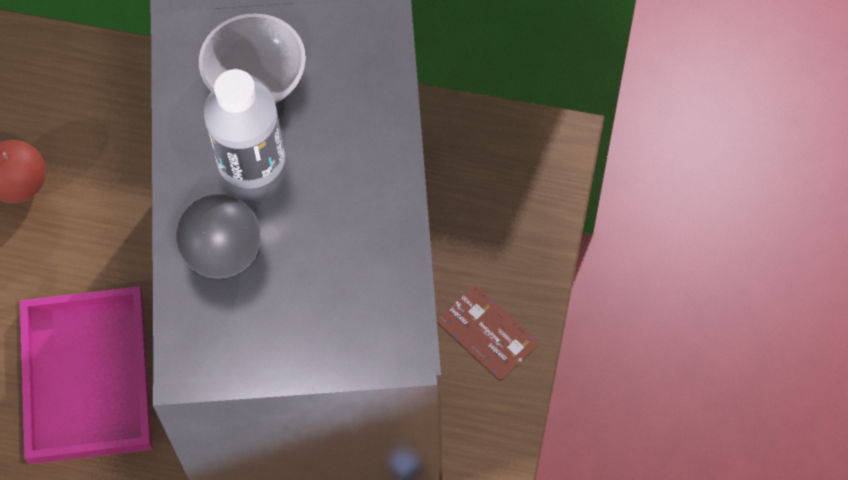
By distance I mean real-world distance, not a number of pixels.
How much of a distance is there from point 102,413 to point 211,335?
0.314 metres

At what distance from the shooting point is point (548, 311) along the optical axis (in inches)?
64.86

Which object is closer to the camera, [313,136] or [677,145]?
[313,136]

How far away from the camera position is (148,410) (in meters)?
1.600

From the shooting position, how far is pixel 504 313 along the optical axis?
64.82 inches

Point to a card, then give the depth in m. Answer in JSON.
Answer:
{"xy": [488, 332], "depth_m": 1.639}

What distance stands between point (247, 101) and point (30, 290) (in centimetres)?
47.2

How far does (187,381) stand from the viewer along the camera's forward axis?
1.323m

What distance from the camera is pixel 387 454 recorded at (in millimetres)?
1472

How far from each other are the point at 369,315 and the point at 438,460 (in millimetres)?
211

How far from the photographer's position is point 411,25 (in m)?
1.452

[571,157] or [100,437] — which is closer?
[100,437]

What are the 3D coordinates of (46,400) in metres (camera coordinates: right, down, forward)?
(-0.355, 0.151, 1.614)

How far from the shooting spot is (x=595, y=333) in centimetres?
258.2

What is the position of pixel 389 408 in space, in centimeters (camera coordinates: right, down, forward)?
(-2.7, 13.4, 136.1)

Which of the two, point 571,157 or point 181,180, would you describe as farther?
point 571,157

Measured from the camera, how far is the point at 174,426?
1.364 meters

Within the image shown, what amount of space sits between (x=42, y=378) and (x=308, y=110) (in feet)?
1.348

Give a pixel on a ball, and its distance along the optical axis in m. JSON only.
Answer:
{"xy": [218, 236], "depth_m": 1.305}
